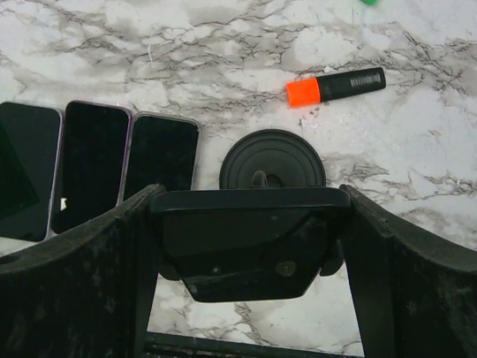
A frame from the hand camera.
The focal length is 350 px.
Is the orange marker small enough across to fit a 1 cm opening?
Answer: no
Determine the length of the orange marker.
Answer: approx. 10.5 cm
Could you tell me how far apart the glossy black phone at 162,140 and the black round-based stand at 268,158 really are?
Answer: approx. 11.4 cm
